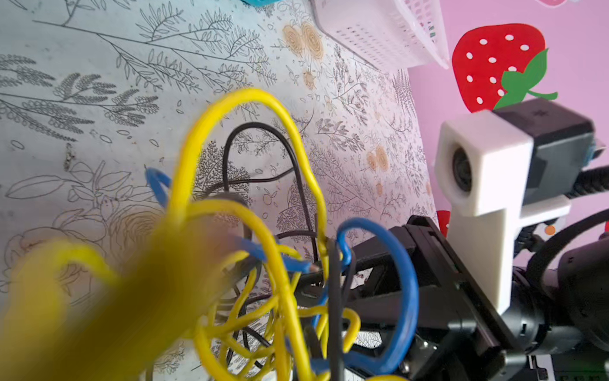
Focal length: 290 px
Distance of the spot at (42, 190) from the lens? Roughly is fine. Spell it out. Fifteen centimetres
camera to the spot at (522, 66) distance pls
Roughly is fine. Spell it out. Fifty-eight centimetres
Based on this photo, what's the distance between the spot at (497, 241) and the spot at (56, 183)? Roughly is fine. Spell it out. Twenty-one centimetres
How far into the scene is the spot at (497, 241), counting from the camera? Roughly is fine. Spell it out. Twelve centimetres
